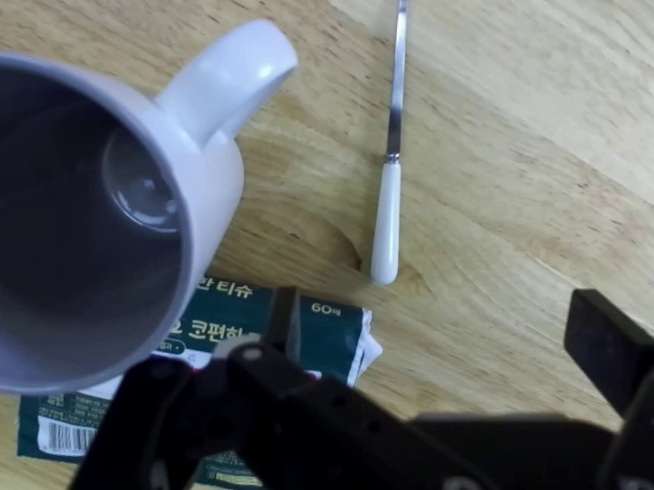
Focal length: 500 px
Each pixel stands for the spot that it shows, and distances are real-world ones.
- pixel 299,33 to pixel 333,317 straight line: 5 in
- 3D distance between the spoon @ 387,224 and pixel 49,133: 6 in
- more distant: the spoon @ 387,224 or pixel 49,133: the spoon @ 387,224
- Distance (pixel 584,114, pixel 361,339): 6 in
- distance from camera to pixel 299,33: 9 in
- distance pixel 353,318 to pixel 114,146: 5 in
